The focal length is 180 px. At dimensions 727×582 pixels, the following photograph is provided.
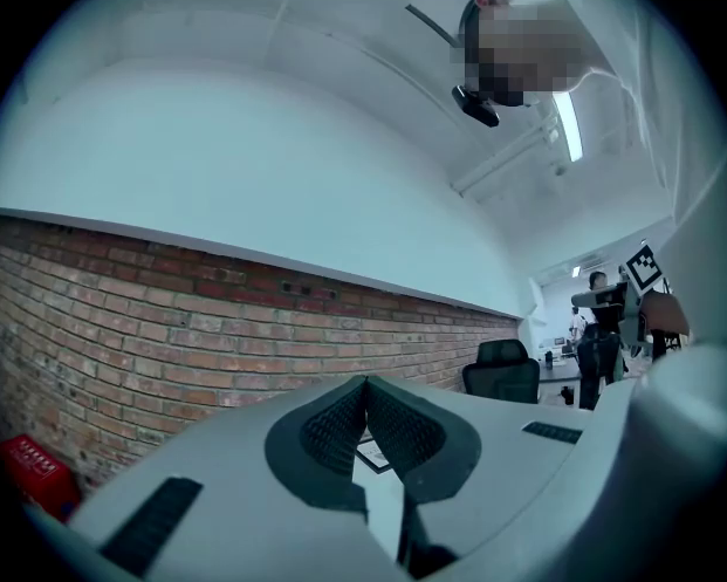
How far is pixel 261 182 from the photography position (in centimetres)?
54.3

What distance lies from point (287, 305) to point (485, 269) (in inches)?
67.72

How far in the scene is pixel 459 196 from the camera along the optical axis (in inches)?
67.98

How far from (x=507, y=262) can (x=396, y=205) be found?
7.783 feet

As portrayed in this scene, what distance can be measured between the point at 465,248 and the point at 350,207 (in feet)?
3.571

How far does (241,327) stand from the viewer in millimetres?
521

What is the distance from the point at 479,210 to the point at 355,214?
2261 mm

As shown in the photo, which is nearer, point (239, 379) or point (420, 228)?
point (239, 379)

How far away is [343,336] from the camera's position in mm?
717

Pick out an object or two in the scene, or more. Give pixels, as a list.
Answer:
- red brick wall (162,307)

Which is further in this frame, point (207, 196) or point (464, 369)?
point (464, 369)

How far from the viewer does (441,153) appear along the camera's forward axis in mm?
1623

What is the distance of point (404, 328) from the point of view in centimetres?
91.1

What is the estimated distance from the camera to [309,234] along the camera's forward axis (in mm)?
602

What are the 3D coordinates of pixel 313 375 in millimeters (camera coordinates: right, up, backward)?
(-187, -315, -608)

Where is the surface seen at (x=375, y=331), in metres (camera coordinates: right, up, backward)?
(0.055, -0.191, -0.807)

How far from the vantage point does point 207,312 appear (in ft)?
1.538

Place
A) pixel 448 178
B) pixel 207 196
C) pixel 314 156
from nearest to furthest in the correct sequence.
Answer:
pixel 207 196, pixel 314 156, pixel 448 178
